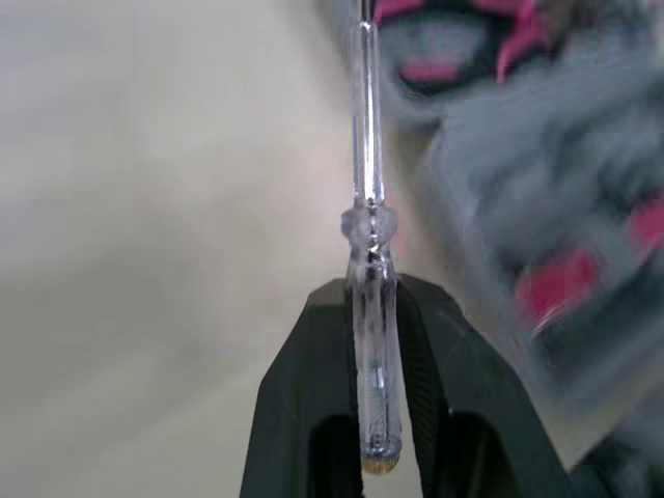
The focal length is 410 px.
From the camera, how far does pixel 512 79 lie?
0.632 feet

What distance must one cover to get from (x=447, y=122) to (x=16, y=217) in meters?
0.16

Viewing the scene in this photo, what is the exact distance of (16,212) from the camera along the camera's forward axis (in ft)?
0.41

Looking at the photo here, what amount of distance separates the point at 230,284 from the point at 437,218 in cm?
8.4

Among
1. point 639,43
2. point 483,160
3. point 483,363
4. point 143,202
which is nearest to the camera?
point 483,363

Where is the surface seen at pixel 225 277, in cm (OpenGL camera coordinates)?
(-3.8, -1.0, -14.4)

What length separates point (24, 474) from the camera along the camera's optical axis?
4.45 inches

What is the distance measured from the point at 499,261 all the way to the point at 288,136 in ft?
0.33

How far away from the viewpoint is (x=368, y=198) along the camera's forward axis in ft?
0.36

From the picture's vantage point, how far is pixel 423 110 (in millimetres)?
170

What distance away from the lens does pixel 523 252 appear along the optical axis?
0.18 metres

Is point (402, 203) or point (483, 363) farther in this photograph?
point (402, 203)

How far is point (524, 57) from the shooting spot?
200 mm

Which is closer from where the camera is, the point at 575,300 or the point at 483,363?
the point at 483,363

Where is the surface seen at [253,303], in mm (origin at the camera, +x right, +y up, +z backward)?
(-28, -19, -145)

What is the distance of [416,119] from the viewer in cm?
16.9

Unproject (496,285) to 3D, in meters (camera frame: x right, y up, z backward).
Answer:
(0.066, -0.014, -0.166)

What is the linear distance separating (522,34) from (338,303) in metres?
0.19

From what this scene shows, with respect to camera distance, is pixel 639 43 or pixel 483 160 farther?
pixel 639 43

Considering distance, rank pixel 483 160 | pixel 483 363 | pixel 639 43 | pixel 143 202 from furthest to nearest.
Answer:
pixel 639 43
pixel 483 160
pixel 143 202
pixel 483 363

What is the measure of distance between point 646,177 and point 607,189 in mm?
33

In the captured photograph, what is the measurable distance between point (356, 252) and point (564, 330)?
12.6 centimetres

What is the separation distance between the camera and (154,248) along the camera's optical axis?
138 mm
